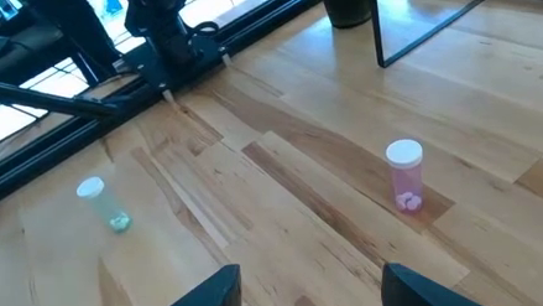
Estimate how much forward motion is left before the fingertips draw level with the light pink bottle at (405,150). In inches, please. No need to be exact.
Answer: approx. 8 inches
To get my fingers lined up with the light pink bottle at (405,150), which way and how far do I move sideways? In inches, please. No need to be exact.
Answer: 3 inches right
